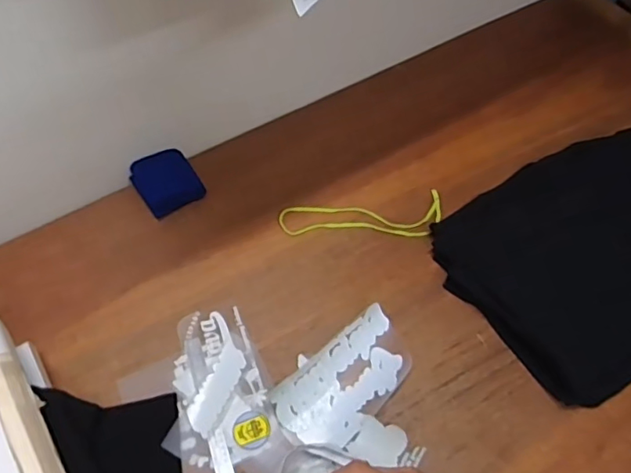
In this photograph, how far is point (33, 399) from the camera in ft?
2.231

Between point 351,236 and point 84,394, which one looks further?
point 351,236

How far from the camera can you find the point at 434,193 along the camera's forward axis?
106.3cm

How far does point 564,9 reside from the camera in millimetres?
1393

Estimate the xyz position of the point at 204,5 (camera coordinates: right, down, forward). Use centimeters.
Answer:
(-18.6, -38.7, 91.2)

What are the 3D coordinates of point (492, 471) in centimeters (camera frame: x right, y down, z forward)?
(25.7, 34.1, 78.8)

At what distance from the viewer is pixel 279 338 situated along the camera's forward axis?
0.881 metres

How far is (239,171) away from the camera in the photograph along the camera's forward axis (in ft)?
3.495

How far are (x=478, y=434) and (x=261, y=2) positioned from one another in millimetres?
786

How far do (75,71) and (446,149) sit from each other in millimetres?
727

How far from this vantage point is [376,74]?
129.2cm

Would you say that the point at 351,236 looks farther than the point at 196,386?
Yes

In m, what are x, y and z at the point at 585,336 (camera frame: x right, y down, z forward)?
(0.430, 0.159, 0.867)

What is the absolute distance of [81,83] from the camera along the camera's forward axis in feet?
3.046

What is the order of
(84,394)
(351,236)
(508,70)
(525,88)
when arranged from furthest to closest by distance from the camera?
(508,70)
(525,88)
(351,236)
(84,394)

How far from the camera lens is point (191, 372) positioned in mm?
859

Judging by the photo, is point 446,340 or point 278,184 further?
point 278,184

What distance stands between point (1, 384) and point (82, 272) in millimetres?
310

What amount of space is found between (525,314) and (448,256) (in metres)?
0.159

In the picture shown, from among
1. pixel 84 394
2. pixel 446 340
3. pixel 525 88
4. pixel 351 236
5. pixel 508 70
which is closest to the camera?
pixel 84 394

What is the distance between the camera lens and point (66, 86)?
3.020 ft

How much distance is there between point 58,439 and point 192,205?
18.78 inches

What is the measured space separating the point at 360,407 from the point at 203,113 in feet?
1.991
